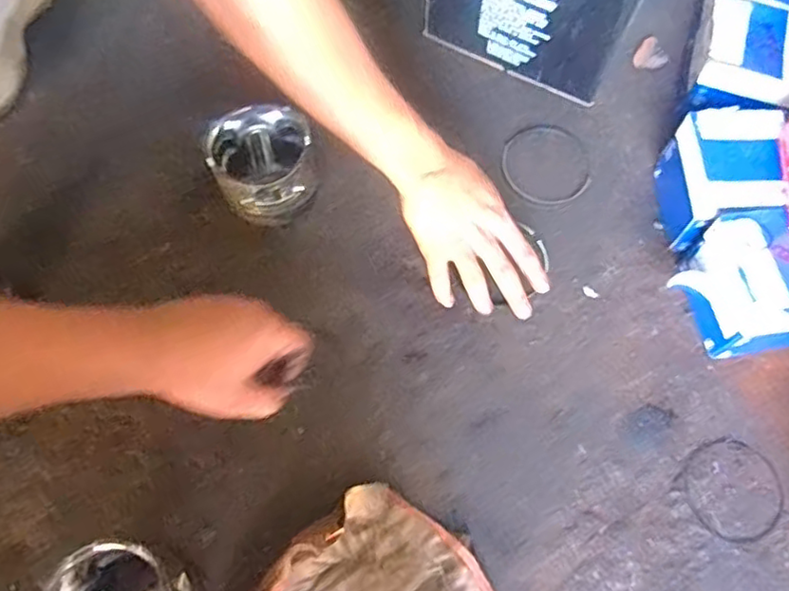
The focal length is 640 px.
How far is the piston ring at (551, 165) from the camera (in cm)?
69.7
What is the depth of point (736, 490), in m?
0.571
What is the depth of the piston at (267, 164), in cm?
62.5
